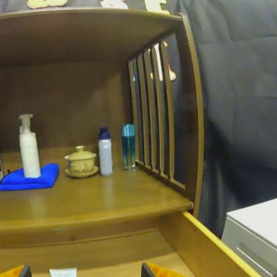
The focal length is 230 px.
Work out how far the tabletop near (56, 204) is from the camera's viewpoint. [centimeters] No need to be exact. Write numbers in words.
Answer:
thirty-nine centimetres
Is distance camera to the lidded cup near (82, 160) smaller than 85 centimetres?
Answer:
yes
How distant is the tabletop near (56, 204) from the white pump bottle near (28, 148)? [centimeters] No need to be exact. Write numbers in words.
Answer:
twenty-one centimetres
I'm trying to figure out if pixel (191, 193) or the white pump bottle near (28, 148) is closer to the camera. Which?
Answer:
pixel (191, 193)
Pixel (153, 178) or the blue cloth near (21, 182): which one is nearer the camera?
Answer:
the blue cloth near (21, 182)
